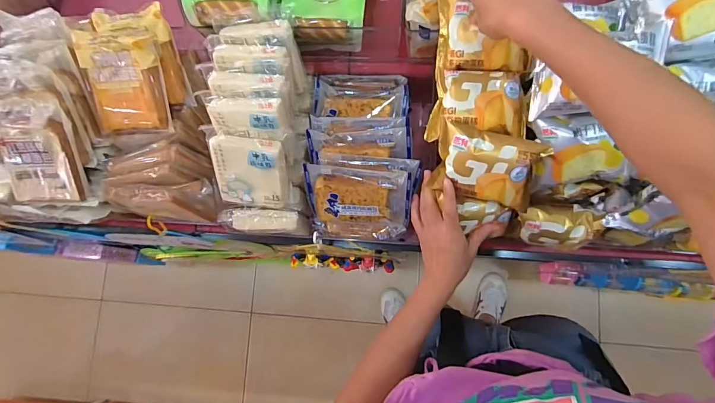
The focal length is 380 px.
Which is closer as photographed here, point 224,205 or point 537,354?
point 537,354

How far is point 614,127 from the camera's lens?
33.1 centimetres

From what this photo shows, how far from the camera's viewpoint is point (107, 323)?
150.8cm

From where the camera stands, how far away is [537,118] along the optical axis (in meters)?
0.445

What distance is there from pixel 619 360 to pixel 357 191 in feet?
4.084

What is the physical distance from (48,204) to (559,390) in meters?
0.745

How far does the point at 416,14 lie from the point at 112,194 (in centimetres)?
53.5

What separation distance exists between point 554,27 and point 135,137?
0.590 metres

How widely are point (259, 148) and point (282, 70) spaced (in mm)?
119

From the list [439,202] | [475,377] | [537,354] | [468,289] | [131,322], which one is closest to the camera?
[475,377]

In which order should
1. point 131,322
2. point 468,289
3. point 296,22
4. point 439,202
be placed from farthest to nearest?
point 131,322
point 468,289
point 296,22
point 439,202

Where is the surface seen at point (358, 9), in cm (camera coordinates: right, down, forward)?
(0.2, -28.5, 56.8)

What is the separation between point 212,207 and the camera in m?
0.621

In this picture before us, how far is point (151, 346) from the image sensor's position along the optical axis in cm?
154.3

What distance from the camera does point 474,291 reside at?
1347 millimetres

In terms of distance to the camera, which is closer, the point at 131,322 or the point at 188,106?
the point at 188,106

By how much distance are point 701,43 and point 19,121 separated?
879 millimetres

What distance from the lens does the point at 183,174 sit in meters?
0.596

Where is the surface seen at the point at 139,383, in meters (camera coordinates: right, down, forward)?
(-0.851, 0.712, 1.493)

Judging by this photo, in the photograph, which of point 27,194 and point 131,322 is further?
point 131,322

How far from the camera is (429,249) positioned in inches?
21.30

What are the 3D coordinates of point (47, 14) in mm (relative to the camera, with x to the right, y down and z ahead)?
(-446, -269, 549)

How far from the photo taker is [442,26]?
1.659 feet
